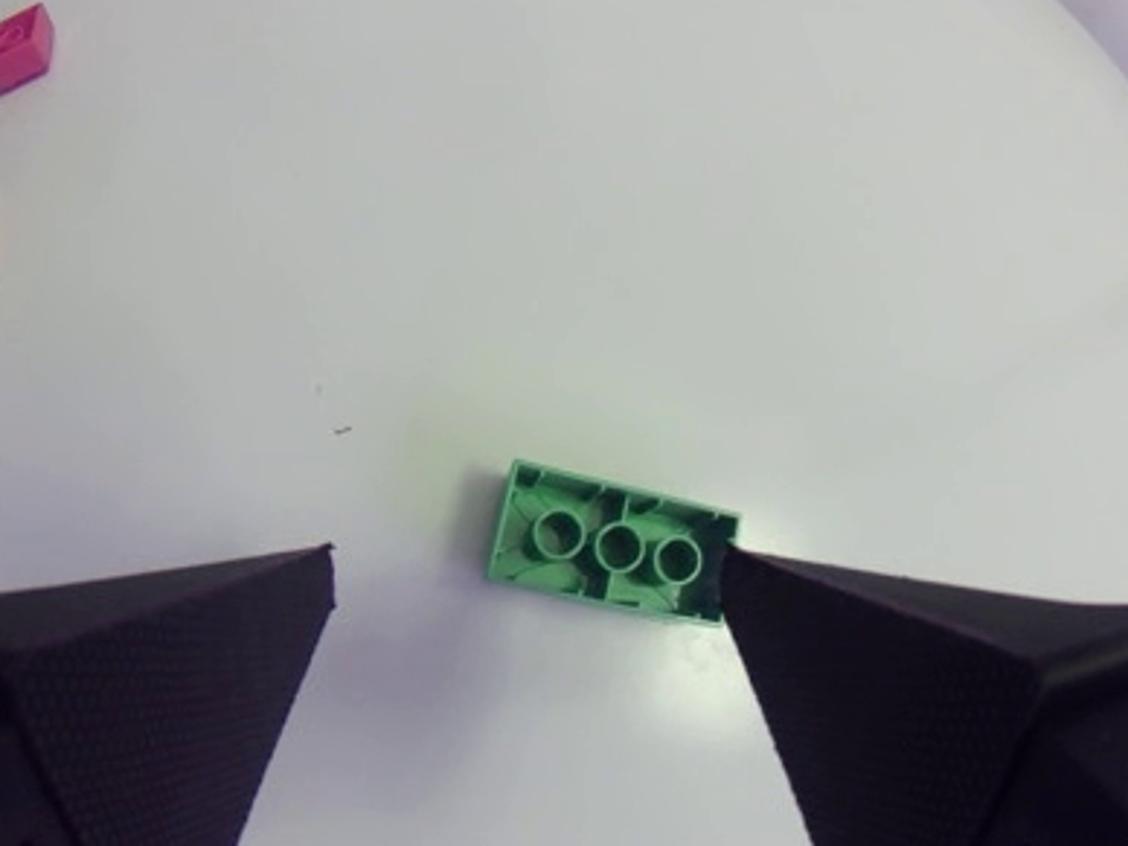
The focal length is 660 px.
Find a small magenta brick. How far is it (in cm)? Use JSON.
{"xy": [15, 50], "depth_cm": 18.7}
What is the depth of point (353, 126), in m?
0.22
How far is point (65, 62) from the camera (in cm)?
21.1
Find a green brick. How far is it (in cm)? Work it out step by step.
Position in the image: (609, 545)
Edge pixels: (601, 602), (628, 486)
Size in pixels = √((628 − 601)² + (602 − 486)²) = 119 px
Actual size ≈ 3.1 cm
Depth = focal length × actual size / size in pixels = 660 × 3.1 / 119 = 17.2 cm
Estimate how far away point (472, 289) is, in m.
0.20
